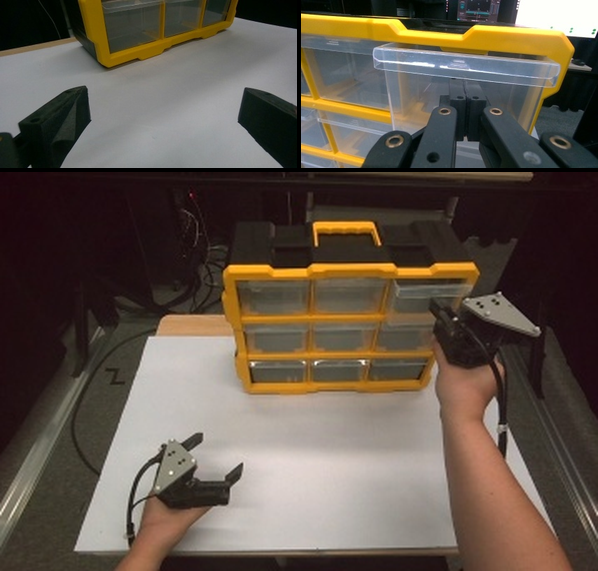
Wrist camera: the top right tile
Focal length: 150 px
Which is nearer to the camera, would you say: the yellow organizer at (511,37) or the spot at (332,108)?
[a] the yellow organizer at (511,37)
[b] the spot at (332,108)
Answer:
[a] the yellow organizer at (511,37)
Can you tell how far the spot at (517,44) is from the camera?
[a] 0.234 meters
[b] 0.107 meters
Answer:
[b] 0.107 meters
please estimate depth for the spot at (309,150)
[a] 0.380 meters
[b] 0.240 meters
Answer:
[b] 0.240 meters
Distance to the spot at (570,95) exceeds distance to the spot at (401,41) by how much?
[a] 3.030 meters
[b] 5.414 meters
[c] 0.949 meters
[d] 1.695 meters
Answer:
[d] 1.695 meters
Farther one, the spot at (573,158) or the spot at (496,101)?
[a] the spot at (573,158)
[b] the spot at (496,101)
Answer:
[b] the spot at (496,101)
What's the spatial distance between the spot at (496,101) and the yellow organizer at (511,37)?
[a] 0.087 meters
[b] 0.050 meters
[c] 0.150 meters
[d] 0.259 meters
Answer:
[b] 0.050 meters
